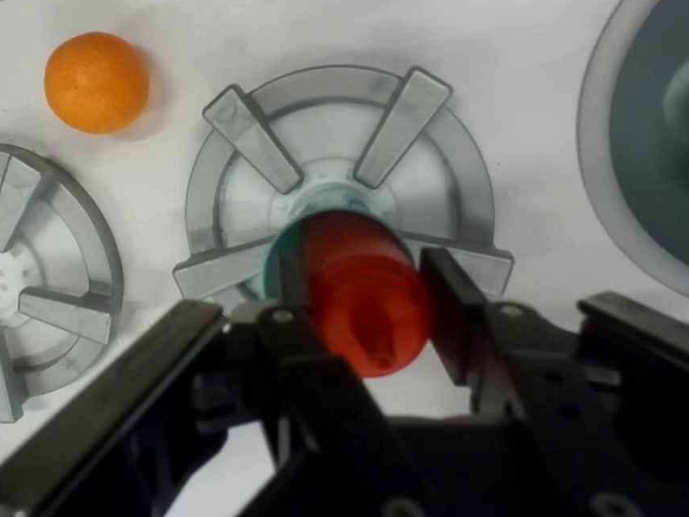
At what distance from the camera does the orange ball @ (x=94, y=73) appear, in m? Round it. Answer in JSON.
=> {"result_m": 0.23}
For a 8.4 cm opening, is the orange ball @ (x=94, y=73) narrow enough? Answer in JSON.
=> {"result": true}
